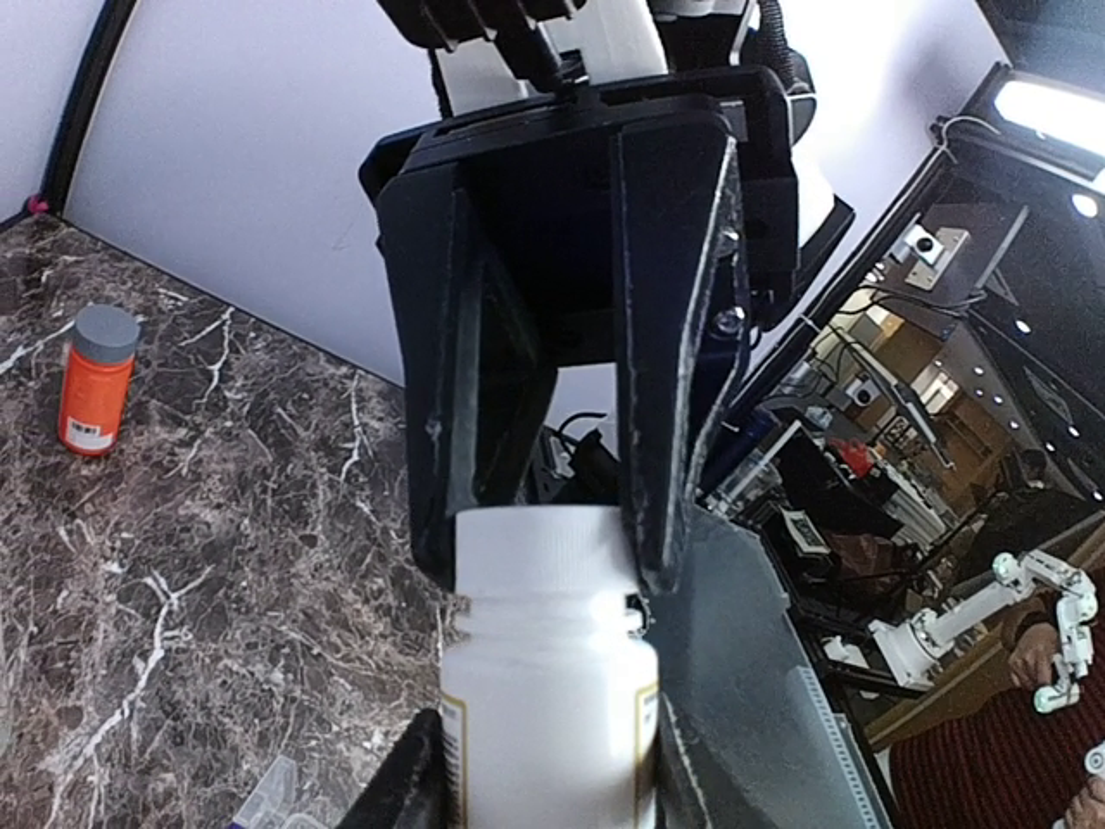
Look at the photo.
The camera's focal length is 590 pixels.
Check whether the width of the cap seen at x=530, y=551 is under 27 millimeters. Yes
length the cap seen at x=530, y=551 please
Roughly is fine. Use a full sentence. The span of the cap seen at x=530, y=551 along its longest direction is 25 millimeters.
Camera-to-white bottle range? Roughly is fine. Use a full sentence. The distance from the camera to the white bottle is 72 millimeters.
